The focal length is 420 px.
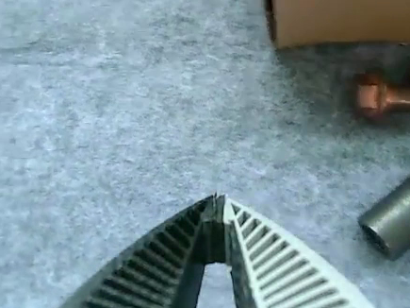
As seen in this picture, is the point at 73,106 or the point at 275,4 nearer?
the point at 275,4

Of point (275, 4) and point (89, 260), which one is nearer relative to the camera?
point (275, 4)

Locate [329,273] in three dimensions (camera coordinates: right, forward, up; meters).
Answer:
(0.027, 0.092, -0.026)

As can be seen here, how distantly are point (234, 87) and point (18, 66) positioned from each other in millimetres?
96

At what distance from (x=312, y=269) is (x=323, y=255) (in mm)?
57

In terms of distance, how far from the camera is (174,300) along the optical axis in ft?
0.302

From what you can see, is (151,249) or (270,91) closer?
(151,249)

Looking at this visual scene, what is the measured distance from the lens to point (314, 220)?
0.494ft

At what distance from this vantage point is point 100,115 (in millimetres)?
176

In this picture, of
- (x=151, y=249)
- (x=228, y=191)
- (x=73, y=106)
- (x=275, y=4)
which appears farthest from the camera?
(x=73, y=106)

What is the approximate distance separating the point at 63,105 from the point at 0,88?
0.031 m

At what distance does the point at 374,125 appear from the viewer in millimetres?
155

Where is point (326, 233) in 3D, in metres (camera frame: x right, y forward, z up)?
(0.043, 0.149, -0.028)

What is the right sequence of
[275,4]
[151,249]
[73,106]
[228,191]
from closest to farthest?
[151,249]
[275,4]
[228,191]
[73,106]

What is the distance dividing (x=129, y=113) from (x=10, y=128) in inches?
2.01

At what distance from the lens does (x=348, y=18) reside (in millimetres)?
143

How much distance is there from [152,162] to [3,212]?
6.2 cm

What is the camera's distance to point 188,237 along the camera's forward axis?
4.38 inches

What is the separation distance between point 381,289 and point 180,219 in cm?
7.5

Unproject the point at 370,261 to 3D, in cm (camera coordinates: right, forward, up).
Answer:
(5.7, 14.4, -3.7)

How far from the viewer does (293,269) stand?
0.311 ft

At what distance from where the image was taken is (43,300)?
0.528 ft

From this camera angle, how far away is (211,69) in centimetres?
17.3
